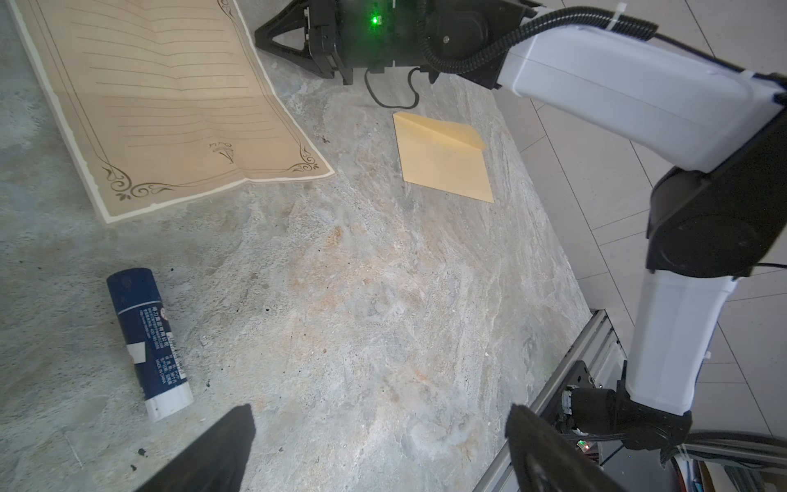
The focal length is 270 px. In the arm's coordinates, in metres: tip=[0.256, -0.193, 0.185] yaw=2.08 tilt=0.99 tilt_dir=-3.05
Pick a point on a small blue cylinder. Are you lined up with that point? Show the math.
Small blue cylinder: at (135, 294)
Going straight down, the gripper lands at: (264, 402)
Error right in the picture ≈ -0.101 m
Error up in the picture ≈ 0.065 m
Picture right, in the arm's axes = (cos(yaw), sin(yaw)) = (cos(2.08), sin(2.08)) = (-0.487, 0.873)
Picture up, in the arm's axes = (-sin(yaw), cos(yaw)) = (-0.873, -0.487)
Move = error right * picture right + error up * picture up = -0.101 * (-0.487, 0.873) + 0.065 * (-0.873, -0.487) = (-0.008, -0.120) m
Target = tip + move = (0.256, -0.193) + (-0.008, -0.120) = (0.248, -0.313) m
Length of the move = sqrt((-0.008)^2 + (-0.120)^2) = 0.120 m
Lined up (within 0.02 m)? 0.120 >= 0.02, so no
